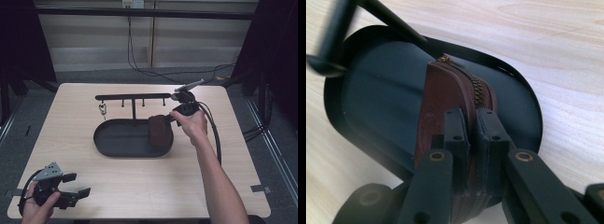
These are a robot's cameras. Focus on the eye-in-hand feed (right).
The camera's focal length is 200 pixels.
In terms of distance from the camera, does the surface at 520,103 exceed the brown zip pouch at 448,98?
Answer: yes
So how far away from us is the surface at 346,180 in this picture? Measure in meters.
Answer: Depth: 0.278 meters.
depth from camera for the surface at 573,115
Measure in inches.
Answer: 7.3 inches from the camera.
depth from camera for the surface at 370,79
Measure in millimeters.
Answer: 290 millimeters.
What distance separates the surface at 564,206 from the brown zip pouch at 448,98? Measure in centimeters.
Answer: approx 10.7 centimeters
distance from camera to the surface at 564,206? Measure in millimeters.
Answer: Around 50 millimeters.
